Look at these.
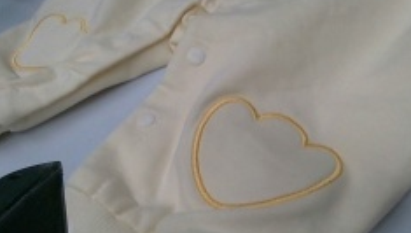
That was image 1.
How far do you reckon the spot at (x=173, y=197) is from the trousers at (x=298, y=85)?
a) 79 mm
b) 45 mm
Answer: a)
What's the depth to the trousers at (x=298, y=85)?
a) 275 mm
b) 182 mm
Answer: b)
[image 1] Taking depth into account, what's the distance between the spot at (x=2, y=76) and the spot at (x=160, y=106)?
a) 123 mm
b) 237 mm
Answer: a)
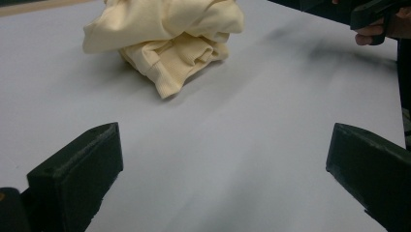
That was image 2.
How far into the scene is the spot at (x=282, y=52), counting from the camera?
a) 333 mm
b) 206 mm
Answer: a)
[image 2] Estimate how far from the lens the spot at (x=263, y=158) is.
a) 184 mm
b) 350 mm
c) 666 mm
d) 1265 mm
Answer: a)
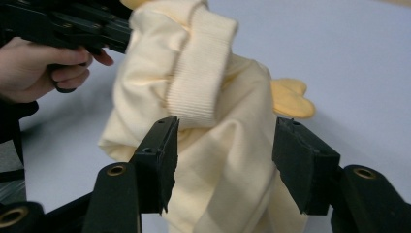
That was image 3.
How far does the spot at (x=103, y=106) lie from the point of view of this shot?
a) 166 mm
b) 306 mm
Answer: b)
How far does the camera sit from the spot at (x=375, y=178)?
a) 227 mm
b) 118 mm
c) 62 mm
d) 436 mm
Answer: c)
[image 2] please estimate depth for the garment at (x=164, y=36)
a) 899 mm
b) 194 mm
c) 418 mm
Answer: b)
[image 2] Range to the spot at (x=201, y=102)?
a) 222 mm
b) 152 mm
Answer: a)
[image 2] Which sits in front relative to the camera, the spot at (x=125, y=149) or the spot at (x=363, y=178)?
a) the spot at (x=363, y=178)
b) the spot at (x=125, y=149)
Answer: a)
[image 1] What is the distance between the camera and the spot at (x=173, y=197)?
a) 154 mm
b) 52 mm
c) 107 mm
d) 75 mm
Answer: a)
